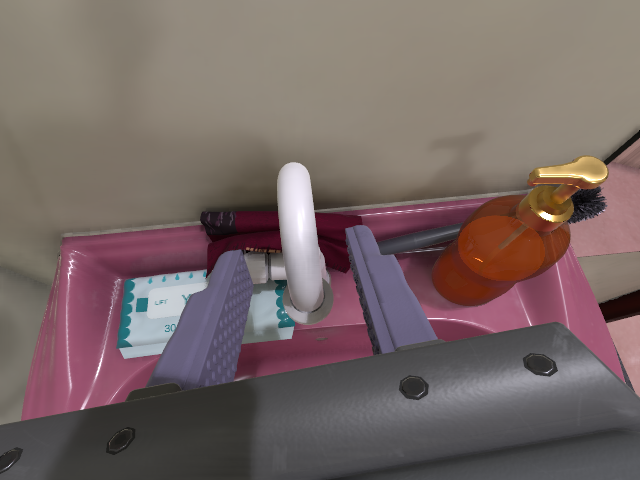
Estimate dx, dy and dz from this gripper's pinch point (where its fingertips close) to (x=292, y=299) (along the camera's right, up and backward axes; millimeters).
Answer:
(-3, -21, -11)

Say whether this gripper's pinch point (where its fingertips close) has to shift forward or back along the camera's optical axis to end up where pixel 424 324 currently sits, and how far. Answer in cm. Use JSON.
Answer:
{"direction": "back", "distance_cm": 6.6}

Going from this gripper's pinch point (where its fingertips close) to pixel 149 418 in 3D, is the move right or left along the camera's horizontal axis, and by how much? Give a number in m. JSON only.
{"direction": "left", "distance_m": 0.021}

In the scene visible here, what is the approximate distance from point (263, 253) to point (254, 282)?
0.03 meters

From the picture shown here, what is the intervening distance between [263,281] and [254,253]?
0.03 meters

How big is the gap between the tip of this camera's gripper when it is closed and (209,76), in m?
0.12

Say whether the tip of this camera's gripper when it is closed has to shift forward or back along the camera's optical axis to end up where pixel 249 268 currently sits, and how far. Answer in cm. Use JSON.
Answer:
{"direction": "forward", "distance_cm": 14.3}

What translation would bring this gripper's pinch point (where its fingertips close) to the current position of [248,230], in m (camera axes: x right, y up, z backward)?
(-0.056, 0.017, -0.162)

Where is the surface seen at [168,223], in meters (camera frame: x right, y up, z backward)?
(-0.148, 0.016, -0.334)

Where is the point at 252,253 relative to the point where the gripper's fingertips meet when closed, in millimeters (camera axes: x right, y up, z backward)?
(-50, -4, -151)

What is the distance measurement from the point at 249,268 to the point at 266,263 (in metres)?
0.01

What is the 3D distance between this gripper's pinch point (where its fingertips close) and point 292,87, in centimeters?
11.0

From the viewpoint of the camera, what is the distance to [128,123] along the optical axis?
215mm

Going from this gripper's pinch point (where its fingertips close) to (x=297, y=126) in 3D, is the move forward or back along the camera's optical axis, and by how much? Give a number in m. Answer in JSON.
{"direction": "forward", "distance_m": 0.078}

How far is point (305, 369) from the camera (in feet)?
0.21

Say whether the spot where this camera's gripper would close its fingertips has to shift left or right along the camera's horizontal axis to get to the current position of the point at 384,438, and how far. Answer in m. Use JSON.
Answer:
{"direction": "right", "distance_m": 0.019}

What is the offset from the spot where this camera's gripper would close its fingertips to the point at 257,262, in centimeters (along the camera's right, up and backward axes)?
(-4.4, -1.2, -14.5)

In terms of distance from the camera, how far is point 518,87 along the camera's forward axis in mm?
217

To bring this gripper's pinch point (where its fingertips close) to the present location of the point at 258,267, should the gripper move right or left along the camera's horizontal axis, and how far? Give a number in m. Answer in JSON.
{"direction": "left", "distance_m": 0.044}

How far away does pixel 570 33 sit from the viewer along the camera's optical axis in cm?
18.6
